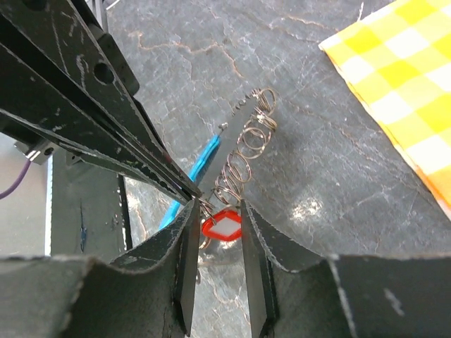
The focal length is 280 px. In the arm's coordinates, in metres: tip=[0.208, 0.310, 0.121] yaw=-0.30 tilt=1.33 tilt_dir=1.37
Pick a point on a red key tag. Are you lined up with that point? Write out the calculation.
Red key tag: pixel (223, 227)
Spot straight below the gripper: (233, 216)
Gap right in the picture ≈ -0.011 m
Gap up in the picture ≈ -0.003 m
Picture right, in the arm's axes = (cos(yaw), sin(yaw)) = (cos(-0.30), sin(-0.30)) = (0.955, -0.296)
Picture up, in the arm's axes = (-sin(yaw), cos(yaw)) = (0.296, 0.955)
Move = gap right * picture right + gap up * picture up = -0.011 * (0.955, -0.296) + (-0.003) * (0.296, 0.955) = (-0.011, 0.000) m
Target = tip + move = (0.208, 0.310) + (-0.011, 0.000) = (0.197, 0.310) m
Length of the move = sqrt((-0.011)^2 + 0.000^2) = 0.011 m
Lined up (within 0.02 m)? 0.011 < 0.02, so yes
